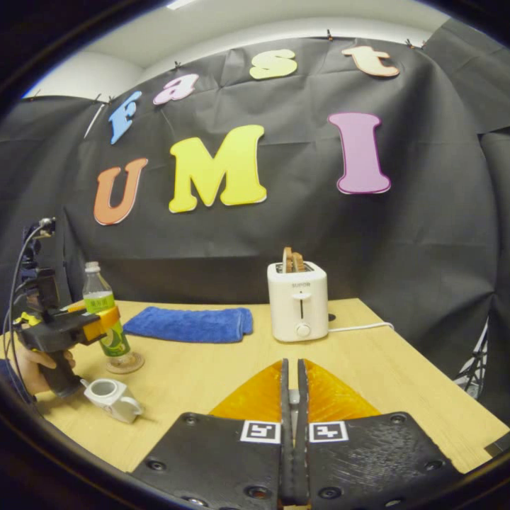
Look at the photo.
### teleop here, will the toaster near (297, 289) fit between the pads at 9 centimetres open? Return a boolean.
False

